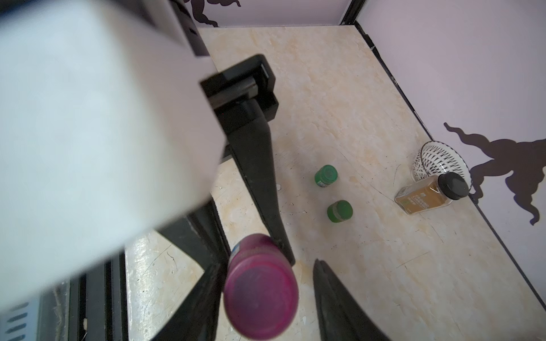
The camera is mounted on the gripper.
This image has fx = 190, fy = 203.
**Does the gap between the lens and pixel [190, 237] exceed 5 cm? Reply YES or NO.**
YES

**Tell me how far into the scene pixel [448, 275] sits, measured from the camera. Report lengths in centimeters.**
36.4 cm

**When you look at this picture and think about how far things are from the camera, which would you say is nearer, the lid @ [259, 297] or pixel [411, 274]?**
the lid @ [259, 297]

